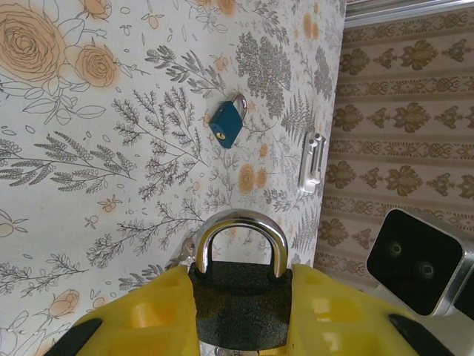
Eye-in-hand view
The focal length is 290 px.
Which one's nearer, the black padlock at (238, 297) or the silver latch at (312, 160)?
black padlock
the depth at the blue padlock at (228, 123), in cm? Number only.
30.6
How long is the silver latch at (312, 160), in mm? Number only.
112
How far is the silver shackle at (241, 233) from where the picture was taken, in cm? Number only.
37.6
